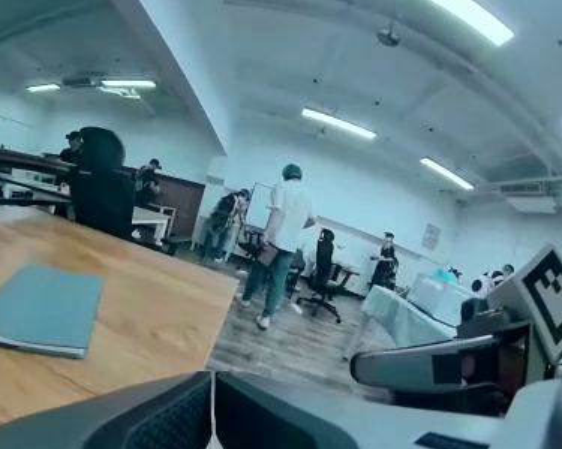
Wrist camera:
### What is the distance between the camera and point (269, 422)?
0.2 ft

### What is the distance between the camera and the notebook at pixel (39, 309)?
0.6 ft

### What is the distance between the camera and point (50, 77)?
9.7 ft

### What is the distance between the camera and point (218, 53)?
8.3 ft

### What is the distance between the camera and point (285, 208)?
7.6 ft

